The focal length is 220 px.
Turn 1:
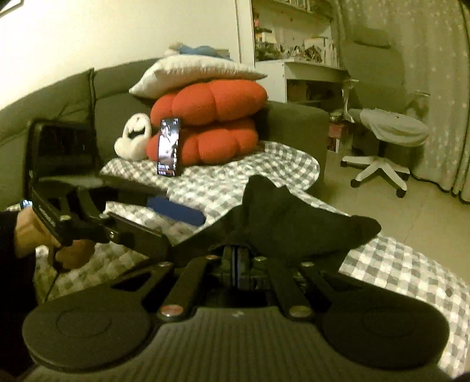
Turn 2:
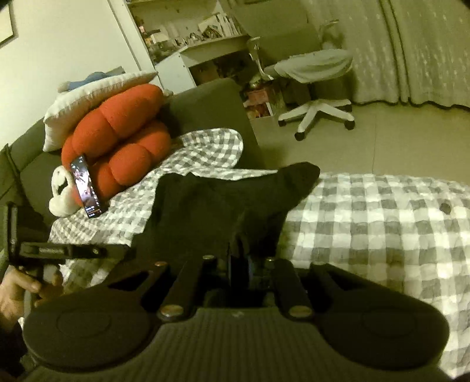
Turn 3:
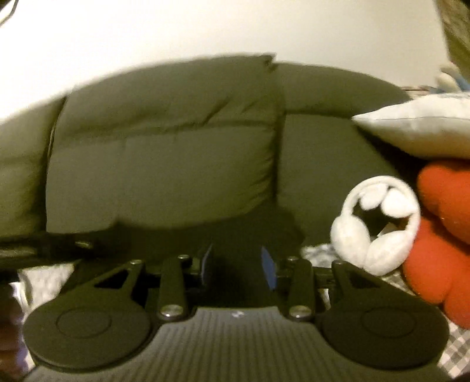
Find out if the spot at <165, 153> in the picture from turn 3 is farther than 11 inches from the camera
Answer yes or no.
Yes.
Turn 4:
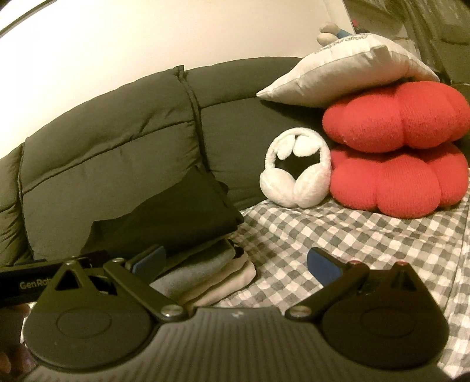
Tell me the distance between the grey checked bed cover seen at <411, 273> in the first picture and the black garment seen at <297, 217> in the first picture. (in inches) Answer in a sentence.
It comes to 7.6 inches.
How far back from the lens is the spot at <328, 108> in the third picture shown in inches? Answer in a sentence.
It's about 17.0 inches away.
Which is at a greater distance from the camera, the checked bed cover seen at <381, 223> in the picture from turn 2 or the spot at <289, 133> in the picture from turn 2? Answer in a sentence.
The spot at <289, 133> in the picture from turn 2 is more distant.
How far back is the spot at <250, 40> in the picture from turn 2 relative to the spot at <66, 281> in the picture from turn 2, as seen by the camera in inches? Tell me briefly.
by 29.4 inches
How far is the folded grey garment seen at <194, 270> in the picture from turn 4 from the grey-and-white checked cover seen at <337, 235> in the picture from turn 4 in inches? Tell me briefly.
Just about 9.0 inches.
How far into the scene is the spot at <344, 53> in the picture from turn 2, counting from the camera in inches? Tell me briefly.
About 34.4 inches from the camera.
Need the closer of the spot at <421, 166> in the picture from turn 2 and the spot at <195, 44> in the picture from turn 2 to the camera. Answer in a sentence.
The spot at <421, 166> in the picture from turn 2 is closest.
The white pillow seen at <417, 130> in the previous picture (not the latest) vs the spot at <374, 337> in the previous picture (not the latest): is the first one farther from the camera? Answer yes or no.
Yes.
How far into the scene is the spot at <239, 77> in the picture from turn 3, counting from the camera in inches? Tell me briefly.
Somewhere near 16.2 inches.
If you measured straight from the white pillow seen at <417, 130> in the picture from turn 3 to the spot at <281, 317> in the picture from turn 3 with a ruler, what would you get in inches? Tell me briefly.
Close to 15.4 inches.
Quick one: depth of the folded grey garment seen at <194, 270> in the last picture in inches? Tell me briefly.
Close to 9.9 inches.
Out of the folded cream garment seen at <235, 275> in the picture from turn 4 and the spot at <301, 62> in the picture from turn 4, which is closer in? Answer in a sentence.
The folded cream garment seen at <235, 275> in the picture from turn 4 is in front.
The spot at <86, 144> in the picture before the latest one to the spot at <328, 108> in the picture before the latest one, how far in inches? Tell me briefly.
Estimated: 21.6 inches.
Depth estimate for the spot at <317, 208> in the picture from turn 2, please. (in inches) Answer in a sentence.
It's about 8.5 inches away.
